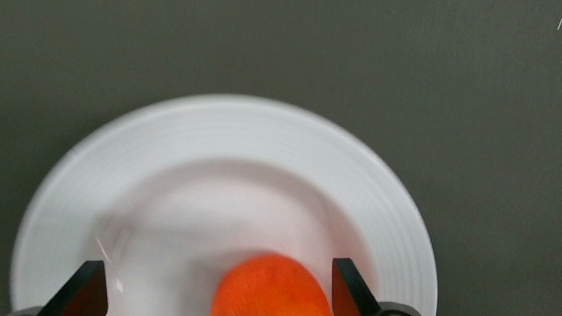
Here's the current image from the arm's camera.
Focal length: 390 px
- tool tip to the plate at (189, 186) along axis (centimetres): 5
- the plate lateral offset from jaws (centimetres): 2 to the left
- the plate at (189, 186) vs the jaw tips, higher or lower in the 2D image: higher
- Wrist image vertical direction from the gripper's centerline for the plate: up
